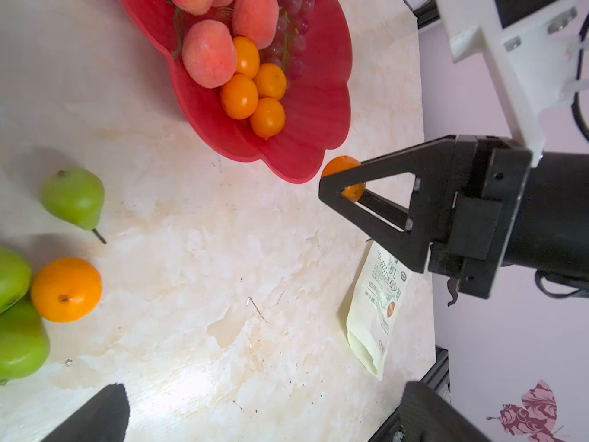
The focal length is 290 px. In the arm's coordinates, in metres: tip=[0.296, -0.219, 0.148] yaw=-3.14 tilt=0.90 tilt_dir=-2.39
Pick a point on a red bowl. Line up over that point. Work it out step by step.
Red bowl: at (316, 99)
Going straight down, the gripper lands at: (118, 333)
Error right in the image ≈ 0.176 m
Error up in the image ≈ 0.207 m
Image right, in the arm's axes = (cos(yaw), sin(yaw)) = (cos(-3.14), sin(-3.14)) = (-1.000, -0.002)
Image up, in the arm's axes = (-sin(yaw), cos(yaw)) = (0.002, -1.000)
Move = error right × image right + error up × image up = 0.176 × (-1.000, -0.002) + 0.207 × (0.002, -1.000) = (-0.176, -0.207) m
Goal = tip + move = (0.296, -0.219) + (-0.176, -0.207) = (0.120, -0.426) m
Length of the move = √((-0.176)² + (-0.207)²) = 0.272 m
Lined up already (within 0.02 m)? 0.272 ≥ 0.02, so no
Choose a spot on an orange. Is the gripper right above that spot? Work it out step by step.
Orange: at (66, 290)
Going straight down, the gripper lands at: (118, 333)
Error right in the image ≈ -0.036 m
Error up in the image ≈ 0.031 m
Image right, in the arm's axes = (cos(yaw), sin(yaw)) = (cos(-3.14), sin(-3.14)) = (-1.000, -0.002)
Image up, in the arm's axes = (-sin(yaw), cos(yaw)) = (0.002, -1.000)
Move = error right × image right + error up × image up = -0.036 × (-1.000, -0.002) + 0.031 × (0.002, -1.000) = (0.036, -0.031) m
Goal = tip + move = (0.296, -0.219) + (0.036, -0.031) = (0.332, -0.250) m
Length of the move = √(0.036² + (-0.031)²) = 0.048 m
Lined up (within 0.02 m)? 0.048 ≥ 0.02, so no
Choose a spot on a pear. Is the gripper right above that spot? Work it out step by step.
Pear: at (72, 195)
Going straight down, the gripper lands at: (118, 333)
Error right in the image ≈ -0.036 m
Error up in the image ≈ 0.078 m
Image right, in the arm's axes = (cos(yaw), sin(yaw)) = (cos(-3.14), sin(-3.14)) = (-1.000, -0.002)
Image up, in the arm's axes = (-sin(yaw), cos(yaw)) = (0.002, -1.000)
Move = error right × image right + error up × image up = -0.036 × (-1.000, -0.002) + 0.078 × (0.002, -1.000) = (0.036, -0.078) m
Goal = tip + move = (0.296, -0.219) + (0.036, -0.078) = (0.332, -0.297) m
Length of the move = √(0.036² + (-0.078)²) = 0.086 m
Lined up (within 0.02 m)? 0.086 ≥ 0.02, so no
